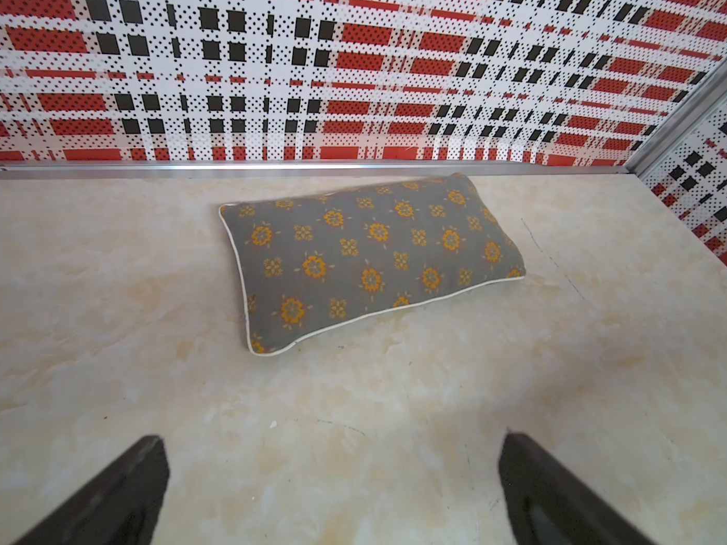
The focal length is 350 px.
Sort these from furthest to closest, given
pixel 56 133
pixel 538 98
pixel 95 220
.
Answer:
pixel 538 98 → pixel 56 133 → pixel 95 220

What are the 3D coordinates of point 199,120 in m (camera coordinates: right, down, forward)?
(-0.230, -0.199, 0.461)

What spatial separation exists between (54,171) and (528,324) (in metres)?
0.649

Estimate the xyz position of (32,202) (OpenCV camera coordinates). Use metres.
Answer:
(-0.383, -0.075, 0.368)

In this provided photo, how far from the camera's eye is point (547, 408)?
0.409 meters

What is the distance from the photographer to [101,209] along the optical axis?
38.8 cm

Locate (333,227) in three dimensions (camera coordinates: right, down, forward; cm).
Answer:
(-3.4, -4.8, 38.8)

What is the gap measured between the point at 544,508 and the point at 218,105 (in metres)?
0.512

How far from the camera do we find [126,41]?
35.7cm

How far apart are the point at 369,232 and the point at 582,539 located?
1.113 feet

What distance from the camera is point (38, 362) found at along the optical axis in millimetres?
290

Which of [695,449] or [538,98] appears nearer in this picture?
[695,449]

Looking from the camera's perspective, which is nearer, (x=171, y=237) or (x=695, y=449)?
(x=171, y=237)

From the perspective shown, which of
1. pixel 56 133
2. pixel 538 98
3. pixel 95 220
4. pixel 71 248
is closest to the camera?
pixel 71 248

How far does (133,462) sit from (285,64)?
47.1cm

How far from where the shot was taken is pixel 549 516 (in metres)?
0.081

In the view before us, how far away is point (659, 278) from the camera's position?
59.4 cm

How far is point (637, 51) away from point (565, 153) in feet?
0.619

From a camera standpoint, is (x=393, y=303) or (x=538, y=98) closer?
(x=393, y=303)

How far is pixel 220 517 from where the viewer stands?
0.274 metres

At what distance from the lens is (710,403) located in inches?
18.76

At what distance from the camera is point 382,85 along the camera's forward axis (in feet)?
1.688

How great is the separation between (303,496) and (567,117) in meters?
0.728
